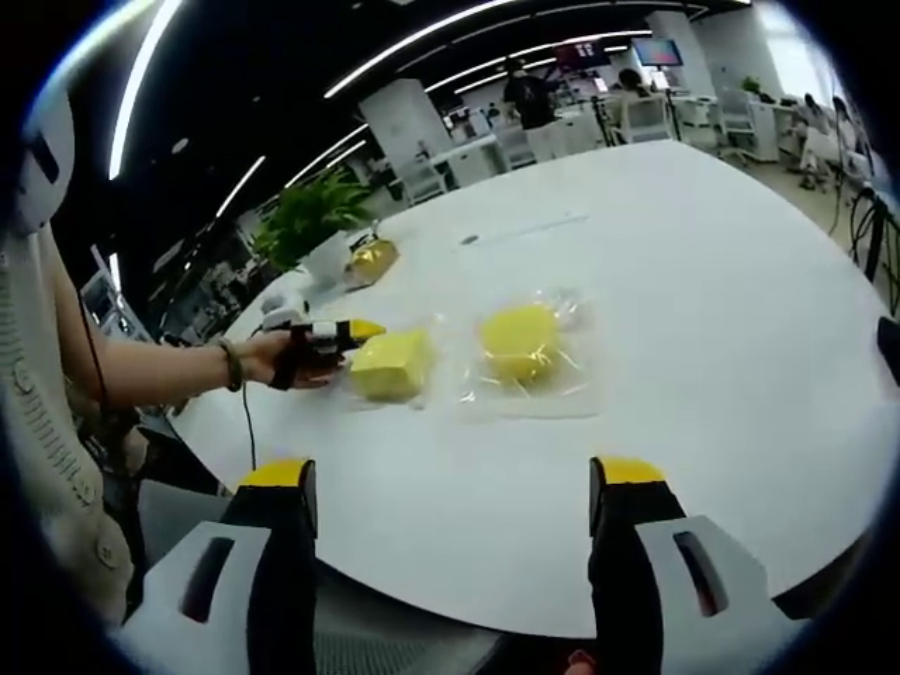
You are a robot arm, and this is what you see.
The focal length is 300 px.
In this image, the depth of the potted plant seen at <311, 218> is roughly 27.7 in.
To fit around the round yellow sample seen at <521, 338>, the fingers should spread 2.7 in.
